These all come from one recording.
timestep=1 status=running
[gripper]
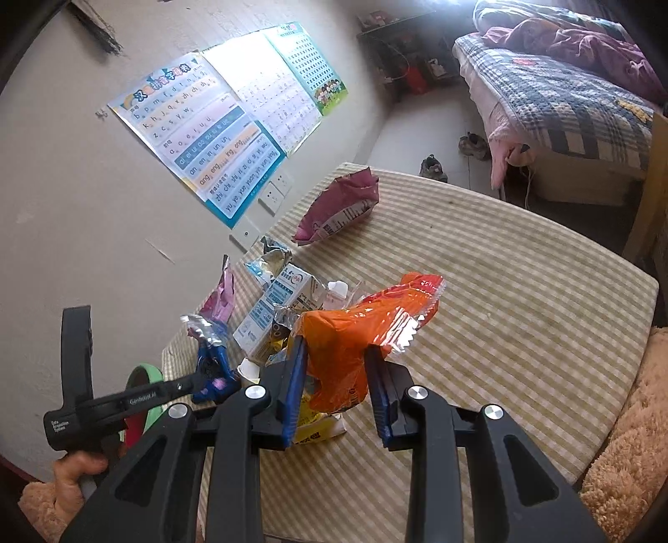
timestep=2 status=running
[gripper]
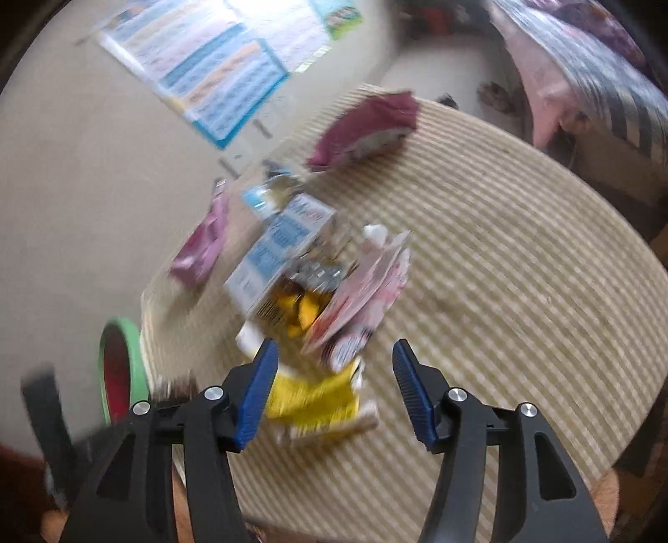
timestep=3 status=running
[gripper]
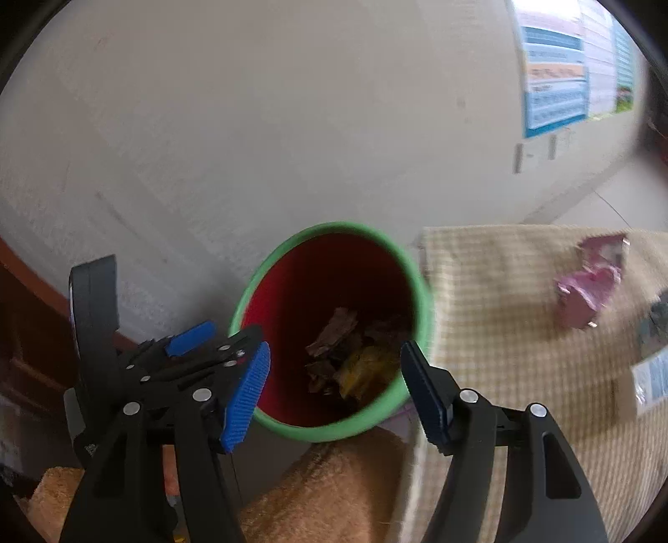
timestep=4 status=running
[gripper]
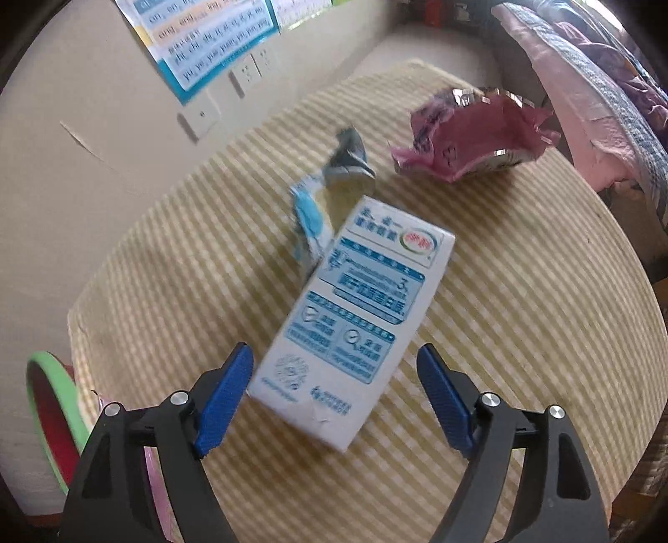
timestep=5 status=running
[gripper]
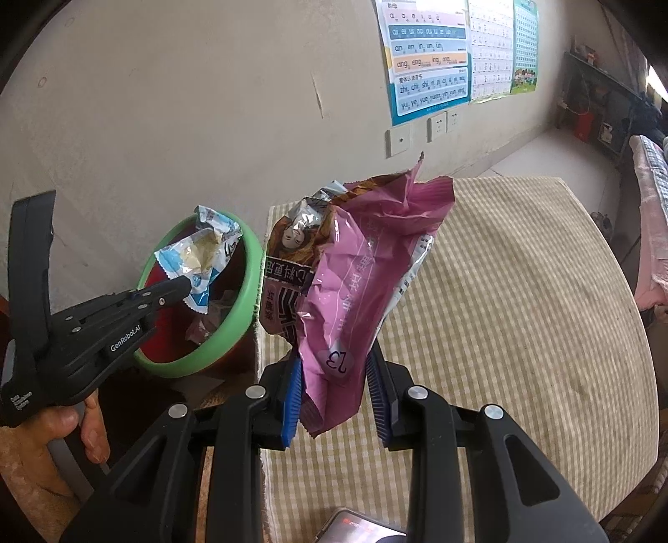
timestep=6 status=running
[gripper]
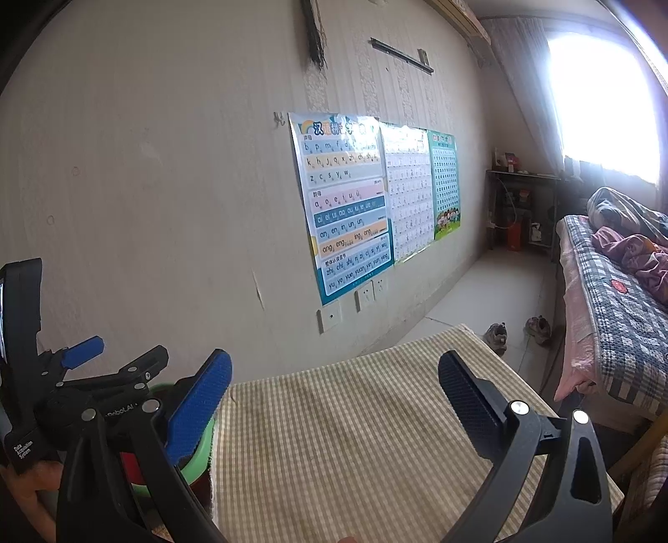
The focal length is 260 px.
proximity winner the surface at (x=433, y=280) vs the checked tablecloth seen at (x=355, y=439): checked tablecloth seen at (x=355, y=439)
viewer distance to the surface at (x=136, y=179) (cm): 37.7
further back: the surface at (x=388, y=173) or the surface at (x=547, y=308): surface at (x=547, y=308)
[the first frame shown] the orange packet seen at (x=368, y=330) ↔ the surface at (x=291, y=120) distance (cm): 108.5
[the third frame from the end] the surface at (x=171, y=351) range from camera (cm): 16.1
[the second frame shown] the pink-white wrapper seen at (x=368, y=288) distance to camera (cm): 17.3
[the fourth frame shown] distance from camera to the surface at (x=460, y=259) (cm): 15.3
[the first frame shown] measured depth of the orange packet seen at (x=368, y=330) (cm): 11.5
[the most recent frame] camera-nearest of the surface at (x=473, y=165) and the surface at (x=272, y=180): surface at (x=272, y=180)
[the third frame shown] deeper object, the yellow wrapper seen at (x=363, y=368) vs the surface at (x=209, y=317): surface at (x=209, y=317)
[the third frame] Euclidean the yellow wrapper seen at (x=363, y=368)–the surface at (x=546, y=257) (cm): 29.1
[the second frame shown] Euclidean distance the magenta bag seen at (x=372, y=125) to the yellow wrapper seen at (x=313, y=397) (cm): 24.2
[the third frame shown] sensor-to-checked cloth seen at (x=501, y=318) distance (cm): 21.2
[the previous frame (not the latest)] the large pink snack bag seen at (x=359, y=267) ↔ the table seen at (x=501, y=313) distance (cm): 21.3
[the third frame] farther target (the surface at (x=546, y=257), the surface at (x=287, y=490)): surface at (x=546, y=257)
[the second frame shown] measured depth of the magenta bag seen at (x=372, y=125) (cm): 22.0
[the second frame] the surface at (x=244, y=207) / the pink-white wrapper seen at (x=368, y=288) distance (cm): 23.0
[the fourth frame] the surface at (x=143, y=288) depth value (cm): 18.3
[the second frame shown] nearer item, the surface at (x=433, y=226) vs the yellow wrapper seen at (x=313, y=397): yellow wrapper seen at (x=313, y=397)
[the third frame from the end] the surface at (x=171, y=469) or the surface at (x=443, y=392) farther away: surface at (x=443, y=392)
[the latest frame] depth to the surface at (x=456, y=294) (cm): 147.6
